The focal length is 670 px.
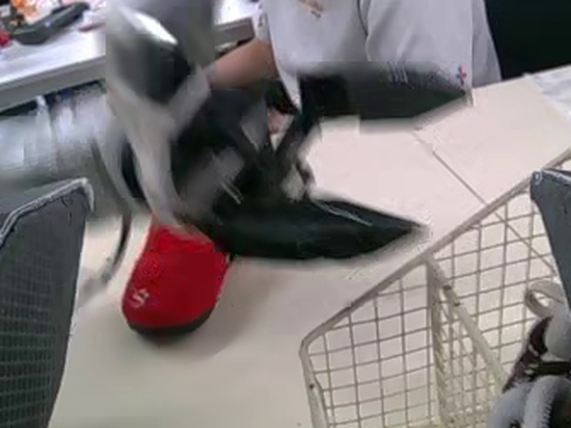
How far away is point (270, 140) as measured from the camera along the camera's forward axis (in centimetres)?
28.2

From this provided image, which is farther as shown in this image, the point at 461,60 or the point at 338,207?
the point at 461,60

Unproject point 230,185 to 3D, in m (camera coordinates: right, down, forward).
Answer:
(-0.023, -0.012, 0.268)

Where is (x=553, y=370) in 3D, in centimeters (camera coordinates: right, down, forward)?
(7.2, 4.2, 18.5)

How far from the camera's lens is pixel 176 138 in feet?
0.826

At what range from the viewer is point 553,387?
0.588ft

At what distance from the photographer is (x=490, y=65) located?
0.976m

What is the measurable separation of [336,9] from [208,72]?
82.2 cm

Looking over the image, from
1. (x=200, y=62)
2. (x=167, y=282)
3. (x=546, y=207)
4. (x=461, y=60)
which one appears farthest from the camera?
(x=461, y=60)

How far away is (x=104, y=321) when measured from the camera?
51.9 cm

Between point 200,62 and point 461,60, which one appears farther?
point 461,60

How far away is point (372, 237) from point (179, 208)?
0.259ft

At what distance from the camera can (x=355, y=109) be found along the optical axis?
274 millimetres

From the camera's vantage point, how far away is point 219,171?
10.45 inches

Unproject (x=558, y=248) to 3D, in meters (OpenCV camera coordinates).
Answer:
(0.040, 0.005, 0.099)

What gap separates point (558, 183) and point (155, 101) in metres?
0.172

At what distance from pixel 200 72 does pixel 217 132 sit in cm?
2.5

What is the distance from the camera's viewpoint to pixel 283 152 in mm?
279

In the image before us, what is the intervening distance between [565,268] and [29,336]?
73 mm

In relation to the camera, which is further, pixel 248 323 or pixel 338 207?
pixel 248 323

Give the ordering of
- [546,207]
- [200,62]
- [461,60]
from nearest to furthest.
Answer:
[546,207] → [200,62] → [461,60]

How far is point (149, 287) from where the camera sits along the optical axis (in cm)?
48.5

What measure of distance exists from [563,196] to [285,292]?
0.433 meters
